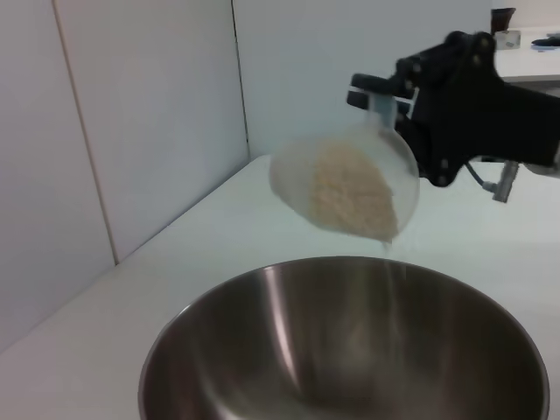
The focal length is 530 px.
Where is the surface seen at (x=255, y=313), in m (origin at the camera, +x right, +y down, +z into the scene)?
(-0.014, 0.076, 0.398)

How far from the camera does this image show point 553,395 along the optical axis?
0.377m

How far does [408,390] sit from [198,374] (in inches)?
5.84

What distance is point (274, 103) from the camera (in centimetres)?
90.5

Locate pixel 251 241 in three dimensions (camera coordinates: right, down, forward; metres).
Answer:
(-0.027, 0.035, 0.641)

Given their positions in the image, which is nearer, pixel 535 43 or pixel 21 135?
pixel 21 135

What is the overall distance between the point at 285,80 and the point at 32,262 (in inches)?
20.55

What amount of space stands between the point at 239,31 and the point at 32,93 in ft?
1.465

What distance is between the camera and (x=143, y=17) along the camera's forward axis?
0.631 metres

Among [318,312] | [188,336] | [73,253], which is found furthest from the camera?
[73,253]

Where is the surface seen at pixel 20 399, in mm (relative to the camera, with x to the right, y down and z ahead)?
(-201, 149, 427)

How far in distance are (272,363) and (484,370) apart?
147 millimetres

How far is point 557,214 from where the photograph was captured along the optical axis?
0.625 m

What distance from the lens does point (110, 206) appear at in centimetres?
60.2

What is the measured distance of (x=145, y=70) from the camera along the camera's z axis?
64.3 centimetres

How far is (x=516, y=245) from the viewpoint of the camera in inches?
22.46

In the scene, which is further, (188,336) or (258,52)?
(258,52)

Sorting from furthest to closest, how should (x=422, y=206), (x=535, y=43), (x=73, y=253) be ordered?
1. (x=535, y=43)
2. (x=422, y=206)
3. (x=73, y=253)

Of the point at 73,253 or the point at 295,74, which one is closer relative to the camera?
the point at 73,253

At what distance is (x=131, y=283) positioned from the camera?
57.7 centimetres

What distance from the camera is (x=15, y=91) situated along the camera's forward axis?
18.64 inches

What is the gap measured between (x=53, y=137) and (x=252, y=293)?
265mm

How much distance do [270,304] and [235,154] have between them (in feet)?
1.704
